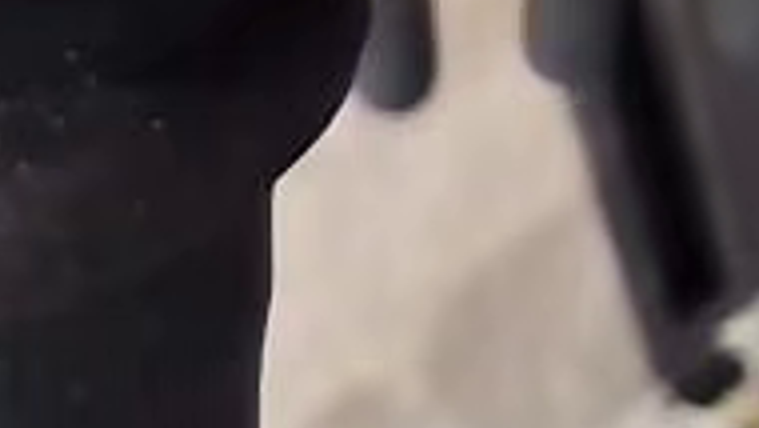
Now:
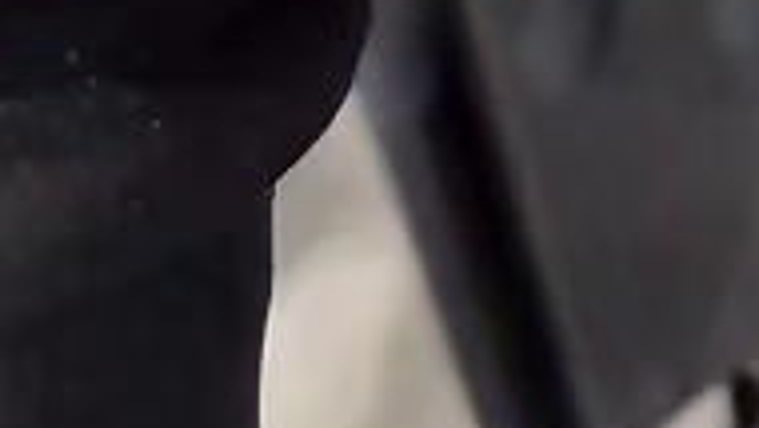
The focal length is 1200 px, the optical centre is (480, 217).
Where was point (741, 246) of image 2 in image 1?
out of view
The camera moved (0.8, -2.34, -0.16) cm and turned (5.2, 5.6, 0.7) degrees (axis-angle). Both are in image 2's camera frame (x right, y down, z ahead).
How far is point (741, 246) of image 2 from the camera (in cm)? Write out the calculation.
Same point in image 1: out of view, so can't triangulate
Depth ≈ 45.3 cm
